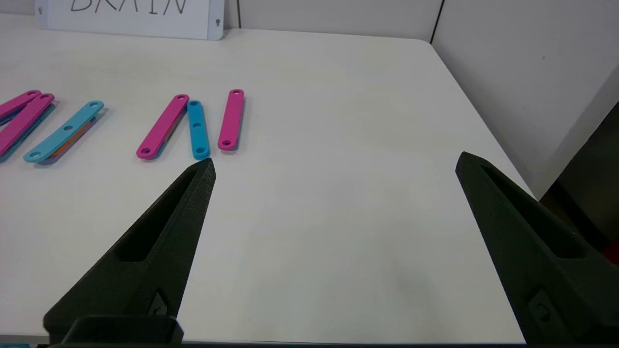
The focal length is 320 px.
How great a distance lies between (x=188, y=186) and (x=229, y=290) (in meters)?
0.149

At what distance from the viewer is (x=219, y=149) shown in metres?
0.347

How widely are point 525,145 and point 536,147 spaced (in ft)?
0.059

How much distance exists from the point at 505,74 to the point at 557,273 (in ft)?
1.492

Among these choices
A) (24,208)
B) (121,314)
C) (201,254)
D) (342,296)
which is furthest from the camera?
(24,208)

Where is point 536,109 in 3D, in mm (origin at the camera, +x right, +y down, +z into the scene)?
(277, -85, 387)

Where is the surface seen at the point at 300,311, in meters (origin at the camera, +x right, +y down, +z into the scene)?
(-0.008, 0.094, 0.221)

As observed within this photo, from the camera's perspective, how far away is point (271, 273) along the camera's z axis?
0.242m

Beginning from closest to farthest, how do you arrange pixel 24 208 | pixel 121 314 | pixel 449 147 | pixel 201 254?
pixel 121 314 < pixel 201 254 < pixel 24 208 < pixel 449 147

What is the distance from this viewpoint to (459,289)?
23.9 centimetres

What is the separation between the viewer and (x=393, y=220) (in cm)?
28.8

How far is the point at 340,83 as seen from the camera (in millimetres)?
487

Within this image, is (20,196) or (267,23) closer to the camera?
(20,196)

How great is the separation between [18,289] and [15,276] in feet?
0.044

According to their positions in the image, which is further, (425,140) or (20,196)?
(425,140)

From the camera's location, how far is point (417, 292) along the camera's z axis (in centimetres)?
23.6

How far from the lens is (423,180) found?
330 mm

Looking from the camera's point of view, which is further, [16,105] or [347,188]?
[16,105]

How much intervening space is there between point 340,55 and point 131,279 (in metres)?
0.559

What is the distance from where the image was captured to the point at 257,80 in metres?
0.478

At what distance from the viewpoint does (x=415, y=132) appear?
39.8 cm

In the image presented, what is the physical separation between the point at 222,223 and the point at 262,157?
96 mm

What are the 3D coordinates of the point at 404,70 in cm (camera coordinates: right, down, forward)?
(15.7, -18.4, 53.6)
